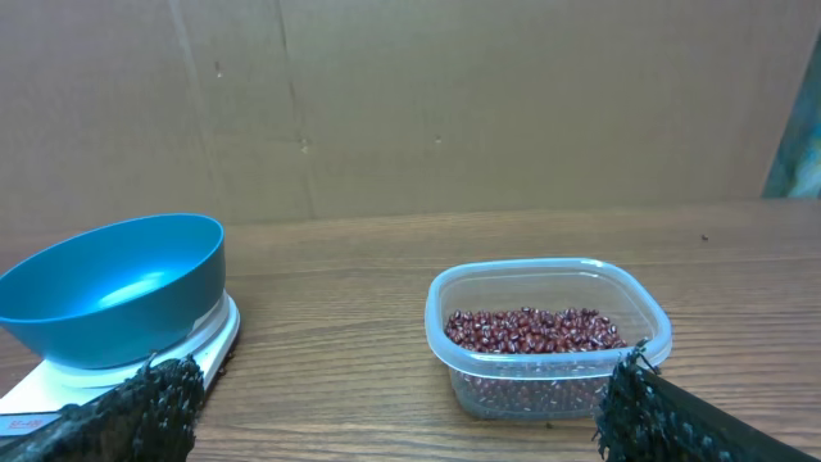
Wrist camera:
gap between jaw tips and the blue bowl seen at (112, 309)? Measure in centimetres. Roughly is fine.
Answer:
27 cm
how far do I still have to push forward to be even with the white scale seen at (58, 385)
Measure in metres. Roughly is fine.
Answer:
0.17 m
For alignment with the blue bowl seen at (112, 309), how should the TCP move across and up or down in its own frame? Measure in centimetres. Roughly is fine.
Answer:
left: 20 cm / down: 9 cm
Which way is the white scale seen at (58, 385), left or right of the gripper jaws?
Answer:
left
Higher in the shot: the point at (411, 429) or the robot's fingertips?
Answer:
the robot's fingertips
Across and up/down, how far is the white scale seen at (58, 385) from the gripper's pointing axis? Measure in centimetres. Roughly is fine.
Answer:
left: 27 cm / down: 17 cm
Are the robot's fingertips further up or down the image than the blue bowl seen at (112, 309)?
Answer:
down
